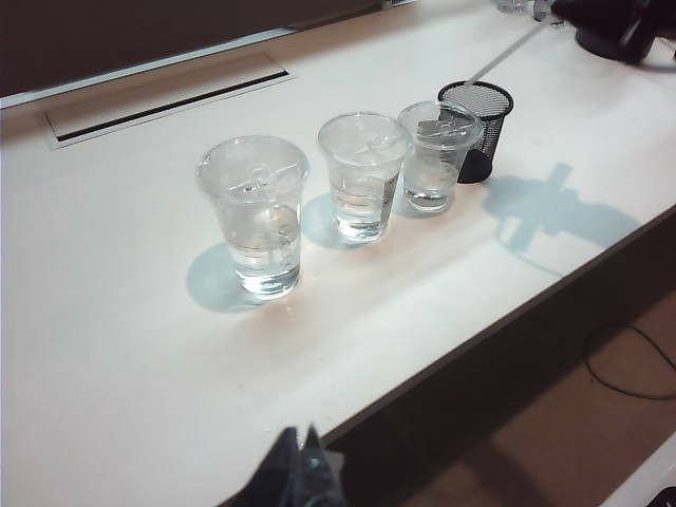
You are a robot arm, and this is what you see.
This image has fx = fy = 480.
In this image, the depth of pixel column 458, row 375 is roughly 123.5 centimeters.
Checking pixel column 230, row 45 against pixel column 640, row 455, the farther from the camera turns out to be pixel column 640, row 455.
Weighing pixel column 390, row 385 against pixel column 613, row 118 for camera distance, the nearer is pixel column 390, row 385.
The distance from pixel column 640, row 455 to pixel column 613, row 118 is 80.3 centimeters.
Seen from the camera, pixel column 607, row 319 lies at a depth of 136.1 centimeters.
Along the camera's viewing axis, pixel column 174, row 45 is 83.1 centimeters out.
Straight-line distance, pixel column 390, row 385 to pixel column 607, row 319: 115.9 centimeters.
